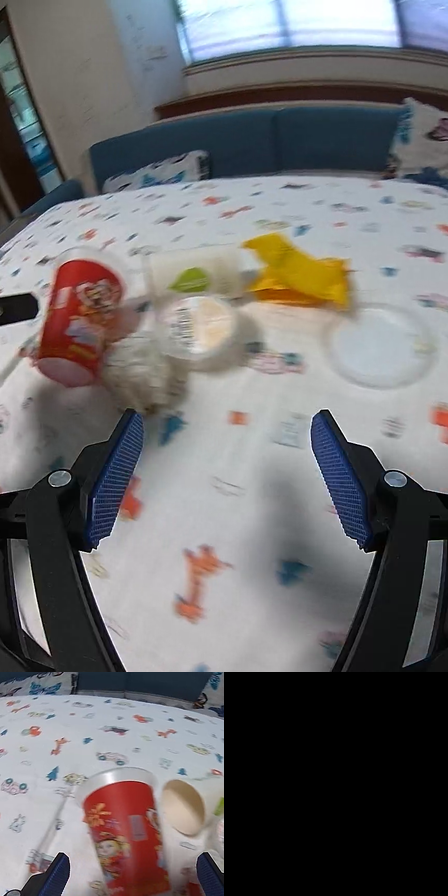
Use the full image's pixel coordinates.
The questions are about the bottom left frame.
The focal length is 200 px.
Comparing the point at [94, 747] and the point at [151, 799], the more distant object is the point at [94, 747].
From the camera, the tablecloth @ [3, 764] is more distant than the point at [139, 789] by 0.135 m.
Between the point at [167, 677] and the point at [158, 767], the more distant from the lens is the point at [167, 677].
As far as I can tell, the point at [135, 804] is 0.176 m from the camera.
From where the picture was taken, the point at [127, 718] is about 0.432 m away.
